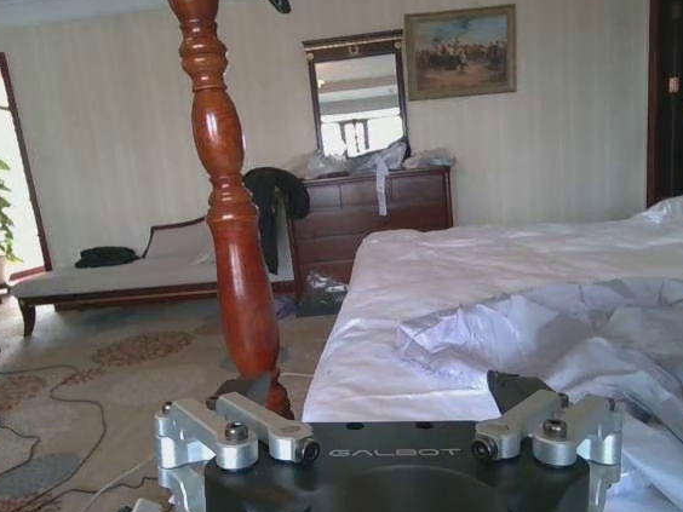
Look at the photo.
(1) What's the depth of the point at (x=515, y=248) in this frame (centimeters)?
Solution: Its depth is about 135.4 centimeters.
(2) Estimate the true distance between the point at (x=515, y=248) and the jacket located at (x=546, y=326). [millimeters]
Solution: I get 799 millimeters.
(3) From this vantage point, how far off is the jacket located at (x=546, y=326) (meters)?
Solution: Looks like 0.598 meters.
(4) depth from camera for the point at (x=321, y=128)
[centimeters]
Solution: The camera is 372.6 centimeters from the point at (x=321, y=128).
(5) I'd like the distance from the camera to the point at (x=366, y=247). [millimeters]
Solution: Depth: 1634 millimeters.
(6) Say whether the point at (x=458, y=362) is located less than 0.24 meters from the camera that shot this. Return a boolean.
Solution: false
